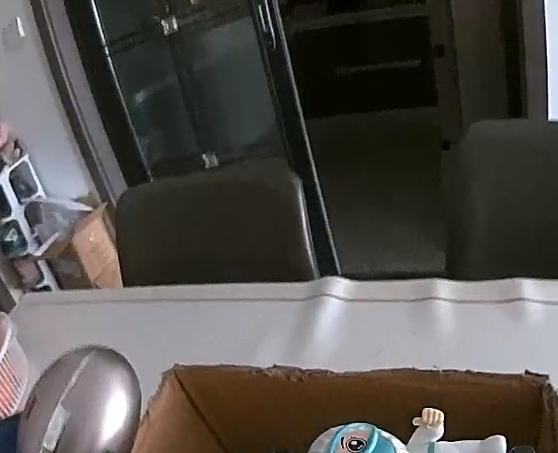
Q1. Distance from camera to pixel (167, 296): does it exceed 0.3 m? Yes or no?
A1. yes

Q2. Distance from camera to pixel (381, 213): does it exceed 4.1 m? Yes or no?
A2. no

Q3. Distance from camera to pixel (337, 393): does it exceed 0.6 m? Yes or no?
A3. no

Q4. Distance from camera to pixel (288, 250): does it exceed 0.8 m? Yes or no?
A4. no

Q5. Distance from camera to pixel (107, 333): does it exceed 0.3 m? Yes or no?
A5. yes

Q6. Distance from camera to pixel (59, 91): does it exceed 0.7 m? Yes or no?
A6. yes

